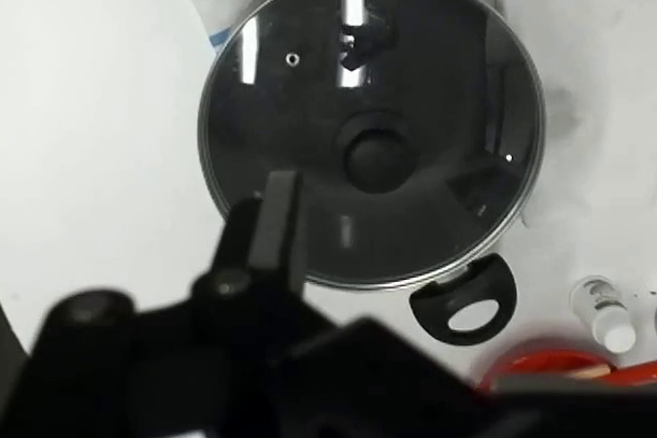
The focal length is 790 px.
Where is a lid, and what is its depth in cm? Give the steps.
Location: (380, 68)
Edge pixels: (237, 26), (508, 221)
Apparent size = √((508 - 237)² + (221 - 26)²) = 334 px
True size ≈ 24.3 cm
Depth = focal length × true size / apparent size = 790 × 24.3 / 334 = 57.5 cm
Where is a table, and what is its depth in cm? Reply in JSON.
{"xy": [90, 78], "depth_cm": 65.6}
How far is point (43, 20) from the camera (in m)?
0.639
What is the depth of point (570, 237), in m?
0.724
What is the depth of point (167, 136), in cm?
67.6
